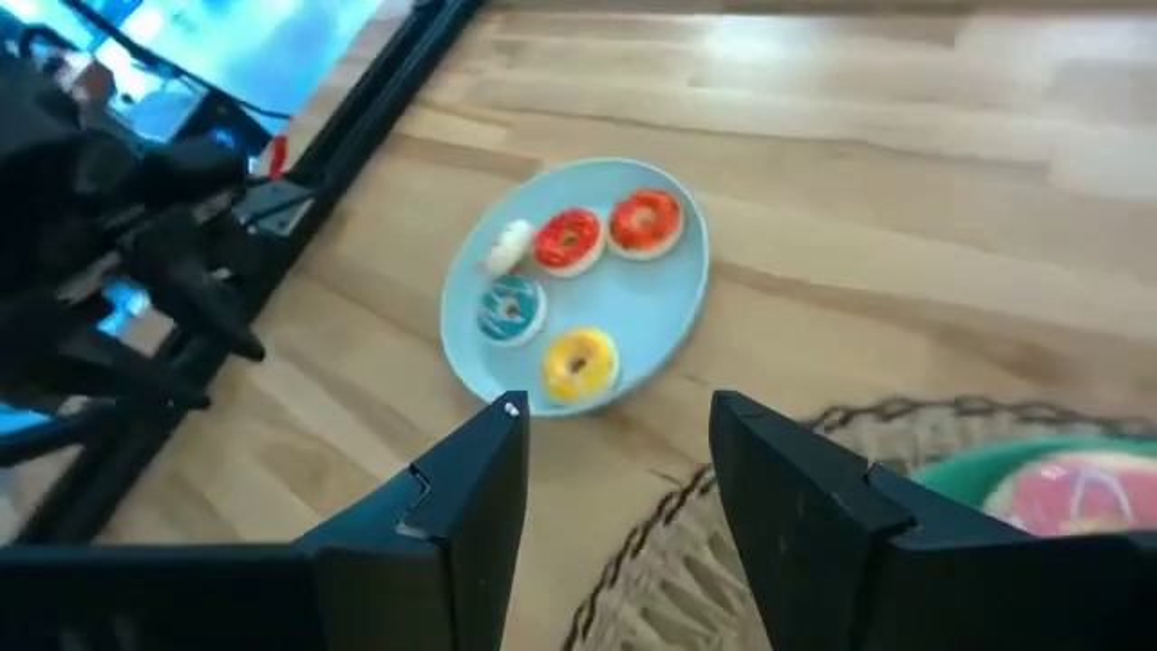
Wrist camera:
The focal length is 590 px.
<question>Of the two upright gridlines in a rule-of-thirds overlay, which one, right or left, is closer to the pink-iced donut?</question>
<answer>Right</answer>
<question>Would the pink-iced donut get closer to the centre if the camera's view shifted right?</question>
<answer>Yes</answer>
